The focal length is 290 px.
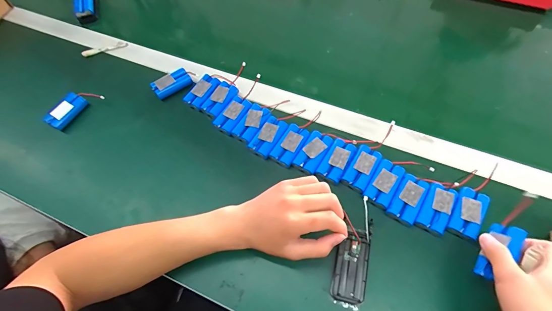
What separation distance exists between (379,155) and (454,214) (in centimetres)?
12.2

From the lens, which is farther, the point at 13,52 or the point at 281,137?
the point at 13,52

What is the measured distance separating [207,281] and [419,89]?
1.319m

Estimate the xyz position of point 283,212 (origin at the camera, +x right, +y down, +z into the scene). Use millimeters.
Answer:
(8, 61, 317)

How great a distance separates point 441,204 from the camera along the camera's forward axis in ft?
1.288

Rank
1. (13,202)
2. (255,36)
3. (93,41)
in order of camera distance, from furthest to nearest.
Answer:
(255,36) → (93,41) → (13,202)

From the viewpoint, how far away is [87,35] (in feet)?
2.204

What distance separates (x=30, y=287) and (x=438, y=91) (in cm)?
147.4

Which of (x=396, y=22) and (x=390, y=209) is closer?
(x=390, y=209)

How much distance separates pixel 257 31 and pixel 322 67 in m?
0.781

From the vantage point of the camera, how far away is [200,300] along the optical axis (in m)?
0.554

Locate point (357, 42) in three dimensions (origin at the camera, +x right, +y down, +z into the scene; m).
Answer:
(0.372, -0.517, 1.345)

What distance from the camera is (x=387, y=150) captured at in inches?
17.57

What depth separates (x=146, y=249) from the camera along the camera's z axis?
0.348 metres

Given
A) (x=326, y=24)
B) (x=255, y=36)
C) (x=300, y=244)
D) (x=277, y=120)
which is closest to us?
(x=300, y=244)

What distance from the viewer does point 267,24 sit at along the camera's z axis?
193.4 cm

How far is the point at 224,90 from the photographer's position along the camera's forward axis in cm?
50.4

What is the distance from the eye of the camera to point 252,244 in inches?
13.44

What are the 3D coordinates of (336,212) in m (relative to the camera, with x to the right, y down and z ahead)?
(0.067, 0.063, 0.327)

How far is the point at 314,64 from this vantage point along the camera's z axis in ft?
4.609

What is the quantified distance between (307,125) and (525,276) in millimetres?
307

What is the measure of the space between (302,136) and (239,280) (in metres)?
0.223

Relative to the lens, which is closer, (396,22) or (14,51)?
(14,51)
